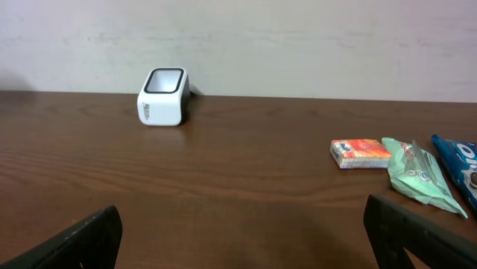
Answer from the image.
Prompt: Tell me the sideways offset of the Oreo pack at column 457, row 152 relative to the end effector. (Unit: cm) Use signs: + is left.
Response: -31.7

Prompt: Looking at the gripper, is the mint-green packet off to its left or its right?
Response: right

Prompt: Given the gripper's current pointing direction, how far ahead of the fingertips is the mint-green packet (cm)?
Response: 17.4

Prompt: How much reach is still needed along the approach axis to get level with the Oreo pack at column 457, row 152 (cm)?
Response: 23.2

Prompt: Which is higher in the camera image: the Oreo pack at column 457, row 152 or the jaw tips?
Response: the Oreo pack at column 457, row 152

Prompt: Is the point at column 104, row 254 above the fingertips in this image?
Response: no

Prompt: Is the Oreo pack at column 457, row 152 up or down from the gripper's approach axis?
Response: down

